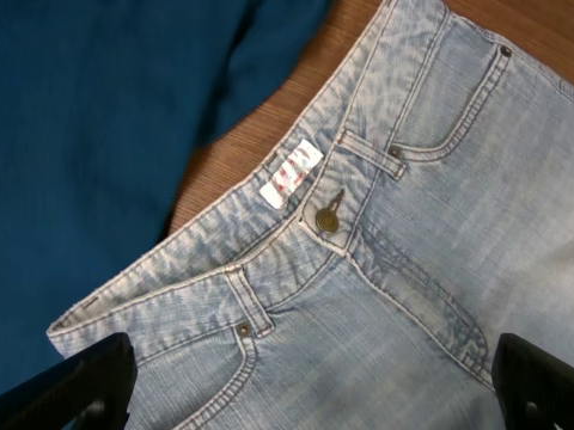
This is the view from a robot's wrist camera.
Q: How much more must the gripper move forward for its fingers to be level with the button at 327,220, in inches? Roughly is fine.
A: 7 inches.
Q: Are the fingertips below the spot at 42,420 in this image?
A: No.
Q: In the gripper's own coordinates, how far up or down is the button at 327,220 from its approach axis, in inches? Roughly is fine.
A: Down: 2 inches.
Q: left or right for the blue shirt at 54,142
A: Left.
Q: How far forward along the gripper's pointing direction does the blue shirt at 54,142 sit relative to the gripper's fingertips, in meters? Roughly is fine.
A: 0.14 meters.
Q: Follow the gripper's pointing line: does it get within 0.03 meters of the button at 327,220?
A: No.
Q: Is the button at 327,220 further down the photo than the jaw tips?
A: No.
